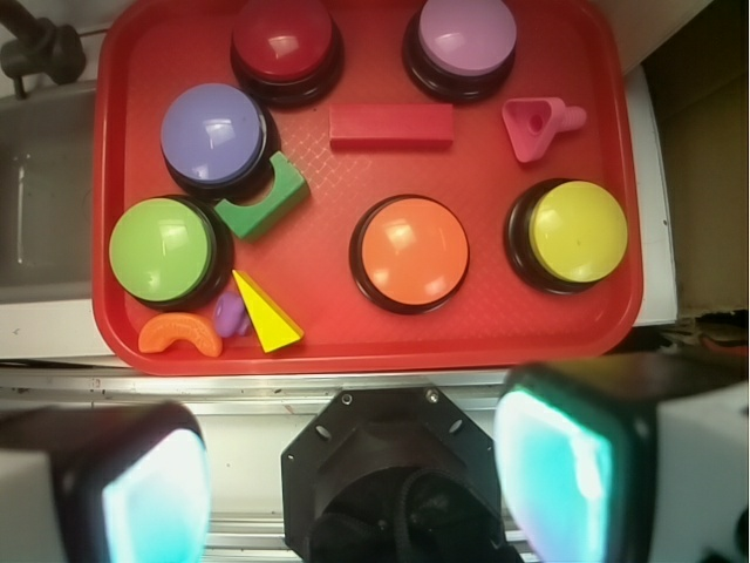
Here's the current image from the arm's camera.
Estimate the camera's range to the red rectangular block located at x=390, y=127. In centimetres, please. Roughly 27.8cm.
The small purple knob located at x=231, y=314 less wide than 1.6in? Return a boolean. True
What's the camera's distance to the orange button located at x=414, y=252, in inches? Roughly 10.1in.
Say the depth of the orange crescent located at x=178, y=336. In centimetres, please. Roughly 26.7cm.
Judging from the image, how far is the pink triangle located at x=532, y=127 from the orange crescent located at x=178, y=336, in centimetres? Roughly 29.6cm.
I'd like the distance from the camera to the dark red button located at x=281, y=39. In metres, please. Roughly 0.267m.
